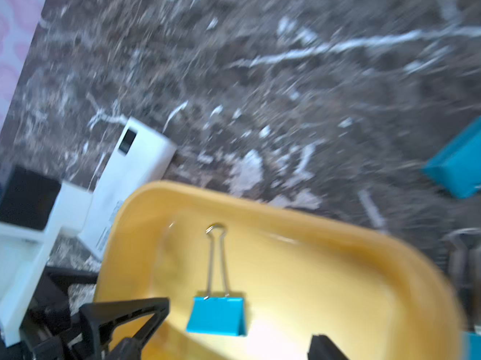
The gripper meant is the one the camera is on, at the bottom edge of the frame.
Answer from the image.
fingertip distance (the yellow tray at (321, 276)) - 13.9 centimeters.
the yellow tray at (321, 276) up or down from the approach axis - Down.
